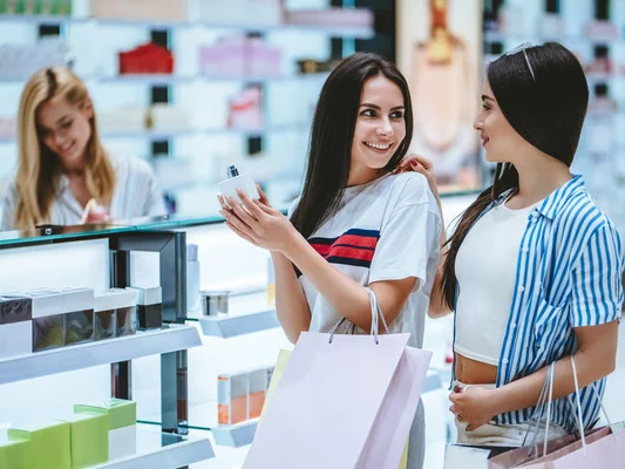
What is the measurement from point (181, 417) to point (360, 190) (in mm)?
946

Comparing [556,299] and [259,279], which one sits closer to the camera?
[556,299]

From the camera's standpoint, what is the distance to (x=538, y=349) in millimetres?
3266

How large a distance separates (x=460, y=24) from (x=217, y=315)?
29.4 ft

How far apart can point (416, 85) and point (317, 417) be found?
9807 mm

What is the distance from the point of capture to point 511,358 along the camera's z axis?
3300mm

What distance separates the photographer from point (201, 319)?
14.0ft

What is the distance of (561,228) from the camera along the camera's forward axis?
10.5ft

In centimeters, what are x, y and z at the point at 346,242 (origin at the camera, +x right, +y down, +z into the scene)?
(7, 2, 355)

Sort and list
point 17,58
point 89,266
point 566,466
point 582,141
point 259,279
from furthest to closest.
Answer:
point 582,141 → point 17,58 → point 259,279 → point 89,266 → point 566,466

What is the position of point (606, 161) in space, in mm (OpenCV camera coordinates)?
(2436, -607, 14791)

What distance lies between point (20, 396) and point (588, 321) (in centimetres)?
154

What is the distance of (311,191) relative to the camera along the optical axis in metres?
3.70

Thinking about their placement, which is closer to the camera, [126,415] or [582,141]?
[126,415]

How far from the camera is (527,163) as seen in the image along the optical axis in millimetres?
3403

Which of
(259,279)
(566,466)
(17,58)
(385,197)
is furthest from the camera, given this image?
(17,58)

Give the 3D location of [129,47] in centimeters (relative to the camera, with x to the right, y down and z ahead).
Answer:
(-129, -132, 1261)

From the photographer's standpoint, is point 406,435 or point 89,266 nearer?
point 406,435

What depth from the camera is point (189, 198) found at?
13087 mm

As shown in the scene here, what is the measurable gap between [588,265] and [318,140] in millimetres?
785

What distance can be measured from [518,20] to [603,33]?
39.0 inches

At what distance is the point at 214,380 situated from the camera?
4.87 m

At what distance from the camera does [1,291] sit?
4037 millimetres
